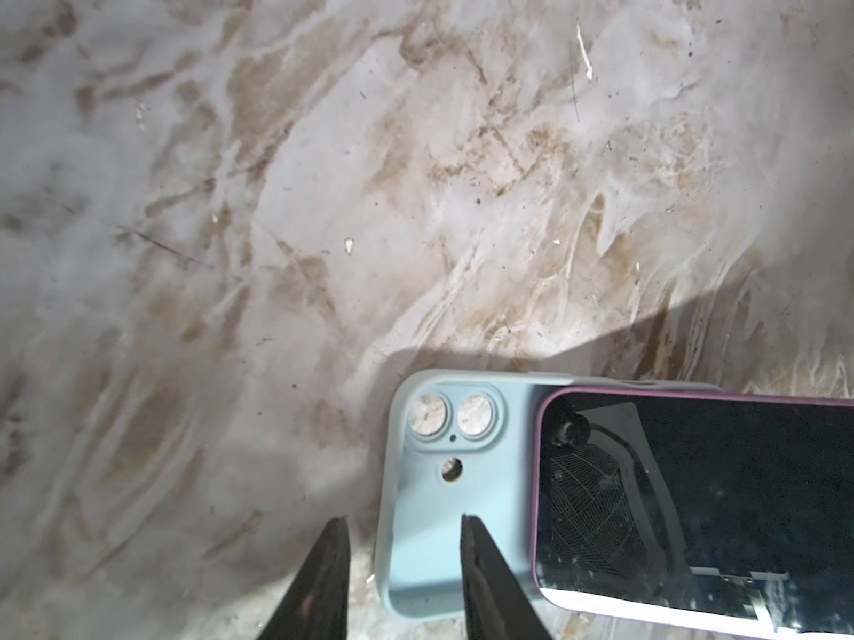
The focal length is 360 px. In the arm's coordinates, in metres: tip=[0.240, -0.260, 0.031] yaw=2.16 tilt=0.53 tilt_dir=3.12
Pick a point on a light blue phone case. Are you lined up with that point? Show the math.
Light blue phone case: at (424, 503)
Going straight down, the gripper lands at: (382, 505)
Offset right in the image ≈ 0.015 m
Offset up in the image ≈ -0.001 m
Image right, in the arm's axes = (cos(yaw), sin(yaw)) = (cos(2.16), sin(2.16)) = (-0.556, 0.831)
Image up, in the arm's axes = (-sin(yaw), cos(yaw)) = (-0.831, -0.556)
Move = offset right × image right + offset up × image up = 0.015 × (-0.556, 0.831) + (-0.001) × (-0.831, -0.556) = (-0.008, 0.013) m
New position = tip + move = (0.240, -0.260) + (-0.008, 0.013) = (0.232, -0.247) m
Length of the move = √((-0.008)² + 0.013²) = 0.015 m
Lined up (within 0.02 m)? 0.015 < 0.02, so yes
